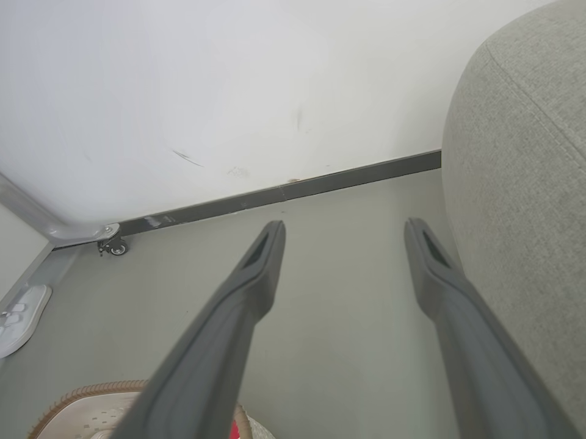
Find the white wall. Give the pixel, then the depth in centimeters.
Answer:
(181, 91), 54.7 centimeters

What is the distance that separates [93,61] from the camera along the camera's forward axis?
1.719ft

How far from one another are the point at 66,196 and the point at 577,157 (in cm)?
94.2

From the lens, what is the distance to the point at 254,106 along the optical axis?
0.553m

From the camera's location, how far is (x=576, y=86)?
0.478ft

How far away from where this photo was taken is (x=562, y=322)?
129mm

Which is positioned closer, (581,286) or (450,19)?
(581,286)

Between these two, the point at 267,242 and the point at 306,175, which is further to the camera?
the point at 306,175

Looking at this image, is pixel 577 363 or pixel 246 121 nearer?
pixel 577 363

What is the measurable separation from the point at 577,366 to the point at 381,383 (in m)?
0.311

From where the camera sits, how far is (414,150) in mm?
590

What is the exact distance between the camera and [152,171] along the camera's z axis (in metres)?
0.697

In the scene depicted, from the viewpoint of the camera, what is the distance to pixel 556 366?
0.132m

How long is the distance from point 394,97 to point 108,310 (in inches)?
28.67

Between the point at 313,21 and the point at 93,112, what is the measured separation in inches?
17.46

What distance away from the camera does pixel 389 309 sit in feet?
1.482

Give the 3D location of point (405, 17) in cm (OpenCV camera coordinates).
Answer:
(16.2, -29.5, 41.7)

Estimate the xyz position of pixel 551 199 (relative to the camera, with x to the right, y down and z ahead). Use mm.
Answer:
(135, -11, 142)

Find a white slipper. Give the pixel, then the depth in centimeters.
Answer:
(17,319), 72.5 centimeters
